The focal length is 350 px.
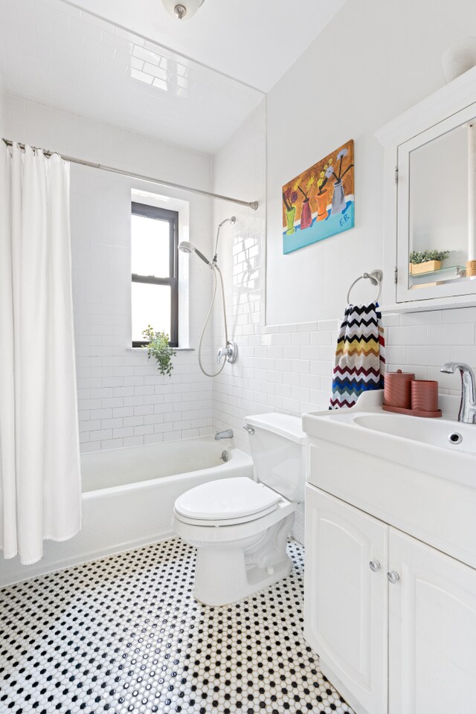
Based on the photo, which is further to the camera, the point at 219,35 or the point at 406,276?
the point at 219,35

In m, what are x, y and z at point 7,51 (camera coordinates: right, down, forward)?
(-1.28, -1.69, 1.92)

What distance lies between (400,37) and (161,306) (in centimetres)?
217

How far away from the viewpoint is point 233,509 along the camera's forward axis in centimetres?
147

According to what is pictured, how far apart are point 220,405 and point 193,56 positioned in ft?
7.39

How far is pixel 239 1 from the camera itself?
1624mm

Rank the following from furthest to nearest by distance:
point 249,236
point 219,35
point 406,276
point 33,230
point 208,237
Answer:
point 208,237
point 249,236
point 219,35
point 33,230
point 406,276

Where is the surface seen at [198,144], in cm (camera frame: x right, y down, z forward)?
(-32, -169, 275)

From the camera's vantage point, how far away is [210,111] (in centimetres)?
238

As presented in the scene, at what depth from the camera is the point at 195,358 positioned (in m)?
2.87

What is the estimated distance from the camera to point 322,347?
174 cm

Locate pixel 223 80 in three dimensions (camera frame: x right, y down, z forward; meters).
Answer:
(-0.09, -1.67, 2.10)

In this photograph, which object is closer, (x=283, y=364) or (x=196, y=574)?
(x=196, y=574)

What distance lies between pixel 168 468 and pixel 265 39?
2.73 metres

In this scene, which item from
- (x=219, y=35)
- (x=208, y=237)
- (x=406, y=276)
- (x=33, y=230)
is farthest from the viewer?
(x=208, y=237)

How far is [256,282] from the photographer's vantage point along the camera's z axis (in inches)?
90.8

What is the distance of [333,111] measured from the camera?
5.49ft

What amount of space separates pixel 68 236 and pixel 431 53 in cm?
162

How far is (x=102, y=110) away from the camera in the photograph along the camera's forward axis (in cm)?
237

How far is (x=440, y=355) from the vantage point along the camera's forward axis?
121 centimetres

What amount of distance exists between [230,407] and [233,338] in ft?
1.73

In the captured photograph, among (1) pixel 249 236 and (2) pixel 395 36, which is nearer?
(2) pixel 395 36

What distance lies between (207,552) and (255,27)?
8.35ft
